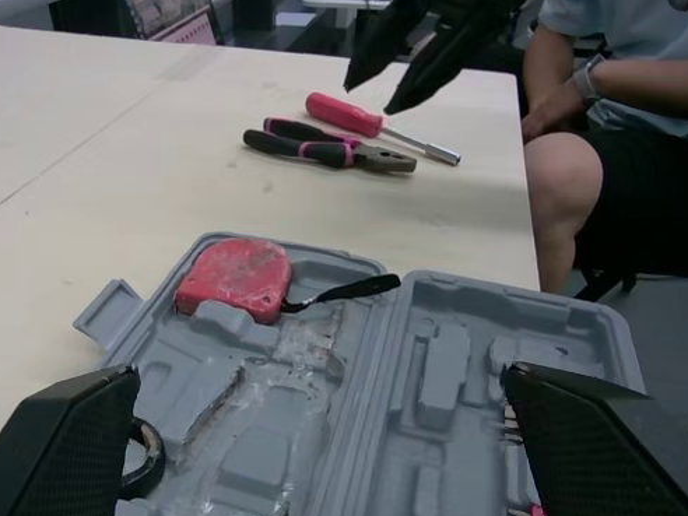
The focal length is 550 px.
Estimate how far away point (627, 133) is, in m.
0.84
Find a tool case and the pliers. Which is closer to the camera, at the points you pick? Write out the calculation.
Tool case: at (341, 424), depth ≈ 24.1 cm
Pliers: at (283, 137), depth ≈ 49.1 cm
Depths: 24.1 < 49.1
Answer: tool case
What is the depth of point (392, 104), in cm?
33.0
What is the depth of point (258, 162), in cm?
48.1
